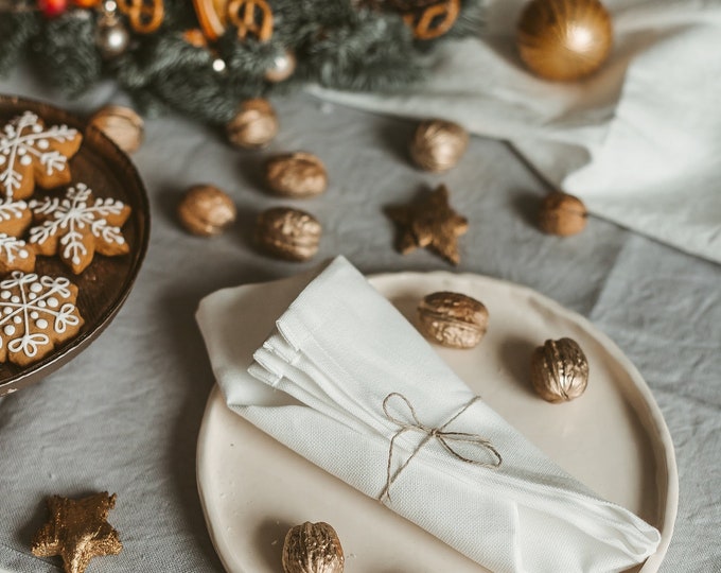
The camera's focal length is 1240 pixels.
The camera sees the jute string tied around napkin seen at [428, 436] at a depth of 68.8 cm.
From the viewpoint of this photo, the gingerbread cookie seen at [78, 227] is 74.5 cm away.
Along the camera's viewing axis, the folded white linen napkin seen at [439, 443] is 68.8 cm out.
